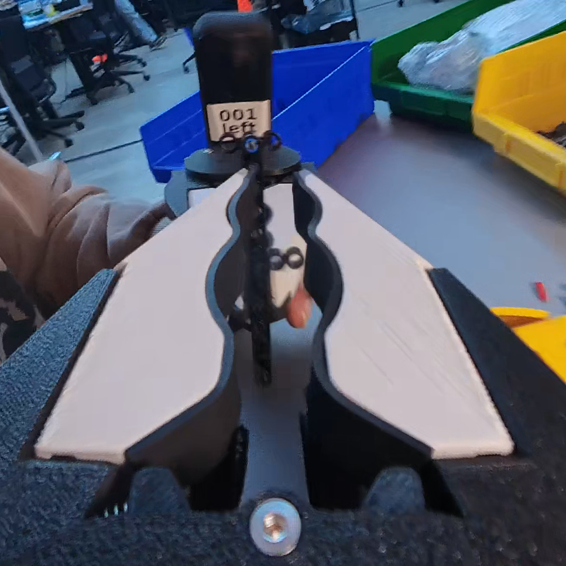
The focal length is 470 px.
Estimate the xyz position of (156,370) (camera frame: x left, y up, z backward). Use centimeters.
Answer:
(2.0, -1.3, -7.6)

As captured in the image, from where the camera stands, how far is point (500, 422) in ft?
0.231

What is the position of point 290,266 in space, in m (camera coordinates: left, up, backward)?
(-0.003, 0.010, -0.206)

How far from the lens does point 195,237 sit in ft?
0.339

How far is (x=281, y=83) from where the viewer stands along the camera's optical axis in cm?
74.0

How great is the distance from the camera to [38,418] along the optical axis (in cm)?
7.0

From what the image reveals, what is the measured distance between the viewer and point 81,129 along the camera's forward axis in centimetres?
381.8

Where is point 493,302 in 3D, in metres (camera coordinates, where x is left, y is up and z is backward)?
(-0.154, -0.010, -0.352)

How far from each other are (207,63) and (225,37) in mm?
19

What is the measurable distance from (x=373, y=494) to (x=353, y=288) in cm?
3.9

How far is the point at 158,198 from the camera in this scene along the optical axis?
7.633 feet

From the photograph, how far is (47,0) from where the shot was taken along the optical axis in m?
4.201

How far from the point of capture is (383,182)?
523 mm

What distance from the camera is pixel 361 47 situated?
0.632 metres
